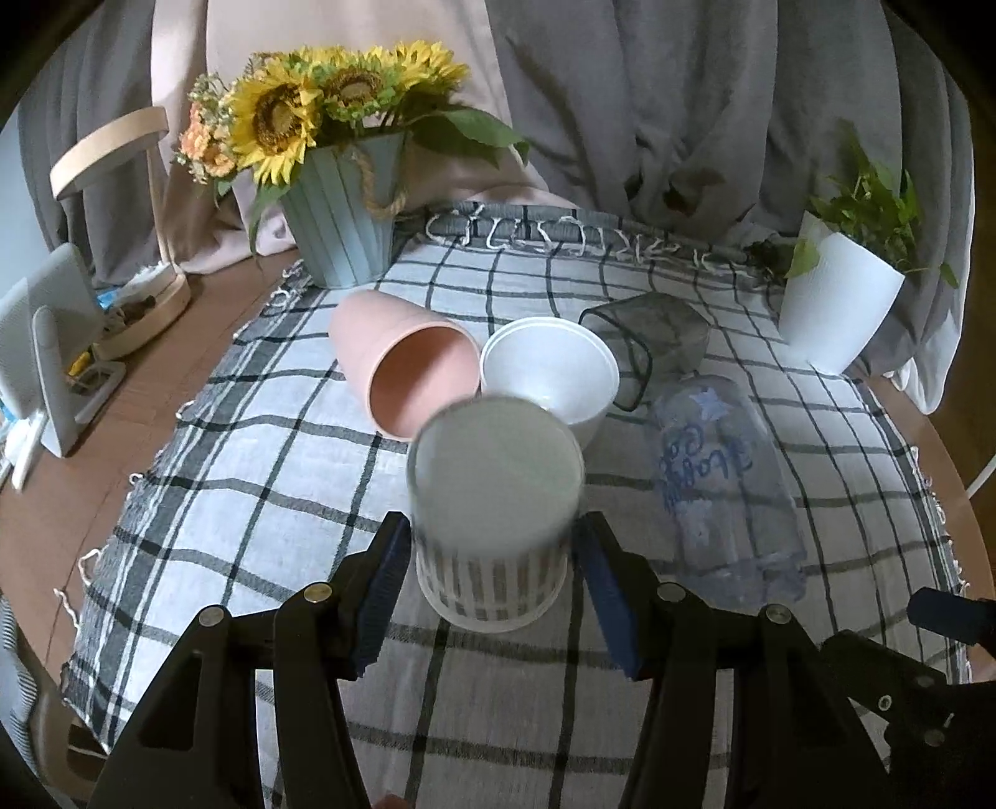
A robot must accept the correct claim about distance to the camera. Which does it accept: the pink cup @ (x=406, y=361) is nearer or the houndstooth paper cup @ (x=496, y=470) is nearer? the houndstooth paper cup is nearer
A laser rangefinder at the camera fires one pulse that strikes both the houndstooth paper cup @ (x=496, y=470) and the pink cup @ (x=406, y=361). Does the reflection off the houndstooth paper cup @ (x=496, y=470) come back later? no
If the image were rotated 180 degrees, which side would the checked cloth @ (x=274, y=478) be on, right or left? right
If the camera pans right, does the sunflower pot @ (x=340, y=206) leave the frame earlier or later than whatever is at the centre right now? earlier
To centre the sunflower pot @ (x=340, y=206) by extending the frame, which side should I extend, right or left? left
